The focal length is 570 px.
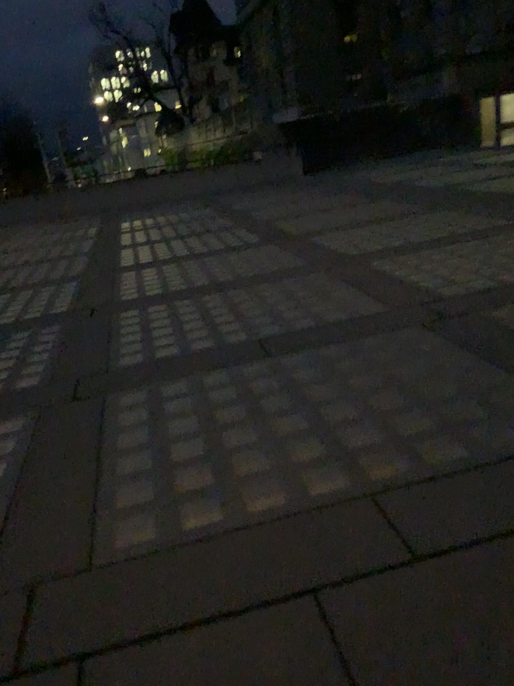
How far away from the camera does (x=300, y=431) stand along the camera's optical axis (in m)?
2.90

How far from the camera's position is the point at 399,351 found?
3.72 m

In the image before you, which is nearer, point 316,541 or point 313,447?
point 316,541

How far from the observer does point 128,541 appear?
7.36ft

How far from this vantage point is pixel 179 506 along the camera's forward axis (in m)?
2.42

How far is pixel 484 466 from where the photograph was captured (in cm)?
236

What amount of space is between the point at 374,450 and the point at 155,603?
1202 mm

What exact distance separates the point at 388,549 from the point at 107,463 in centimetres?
149

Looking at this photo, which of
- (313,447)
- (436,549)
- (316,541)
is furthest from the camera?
(313,447)

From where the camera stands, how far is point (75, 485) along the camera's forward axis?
8.87ft

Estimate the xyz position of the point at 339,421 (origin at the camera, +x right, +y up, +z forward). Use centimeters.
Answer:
(44, -44, 295)

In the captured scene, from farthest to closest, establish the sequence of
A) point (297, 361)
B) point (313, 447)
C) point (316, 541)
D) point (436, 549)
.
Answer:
point (297, 361), point (313, 447), point (316, 541), point (436, 549)

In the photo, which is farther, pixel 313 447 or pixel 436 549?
pixel 313 447

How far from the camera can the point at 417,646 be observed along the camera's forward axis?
1615 millimetres

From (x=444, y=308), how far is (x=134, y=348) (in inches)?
95.6

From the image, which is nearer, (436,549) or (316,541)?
(436,549)

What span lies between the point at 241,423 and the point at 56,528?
3.50 ft

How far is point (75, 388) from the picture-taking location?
12.7ft

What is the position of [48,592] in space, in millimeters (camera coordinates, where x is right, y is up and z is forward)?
(-735, -909, 2021)

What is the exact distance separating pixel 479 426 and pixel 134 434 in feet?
5.84

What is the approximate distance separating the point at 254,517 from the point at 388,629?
0.73 m

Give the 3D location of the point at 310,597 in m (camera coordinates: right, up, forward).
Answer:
(0.18, -0.84, 1.83)

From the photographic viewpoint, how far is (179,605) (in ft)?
6.16
